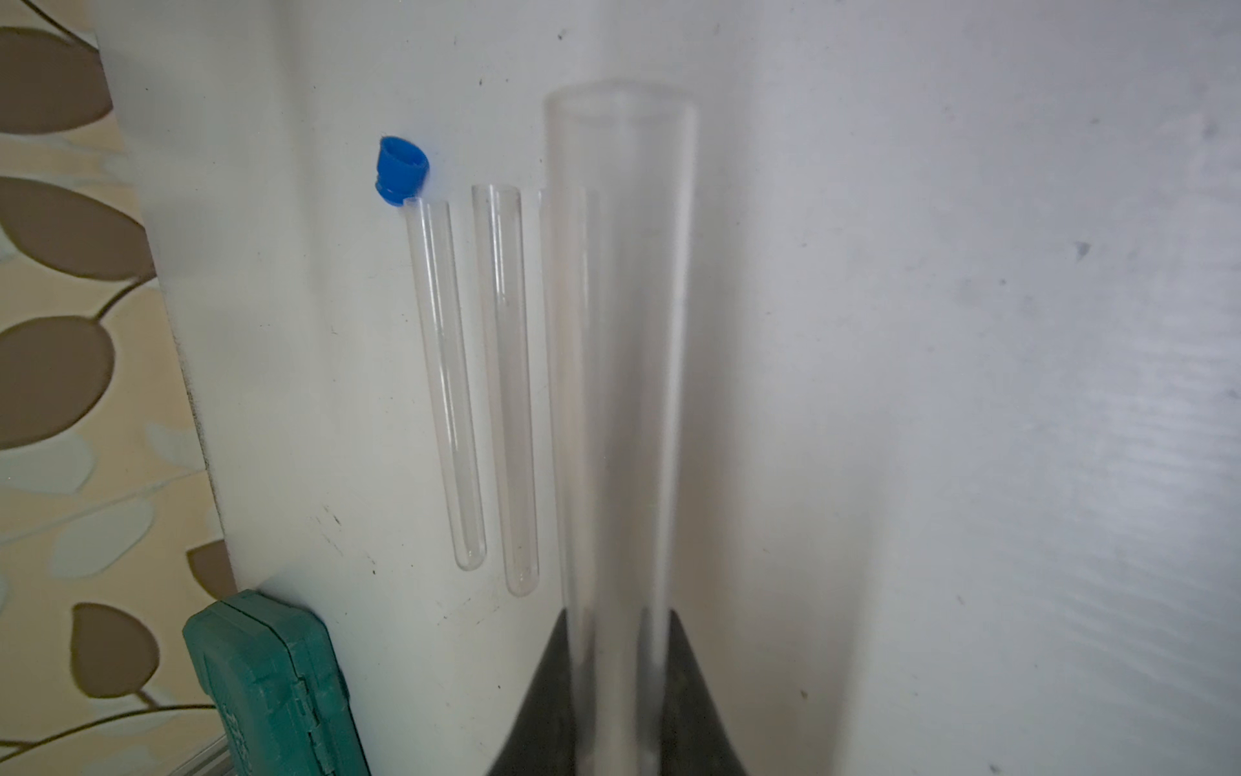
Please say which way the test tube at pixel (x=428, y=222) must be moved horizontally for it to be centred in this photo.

right

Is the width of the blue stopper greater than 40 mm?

no

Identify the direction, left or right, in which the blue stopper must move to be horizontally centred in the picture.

right

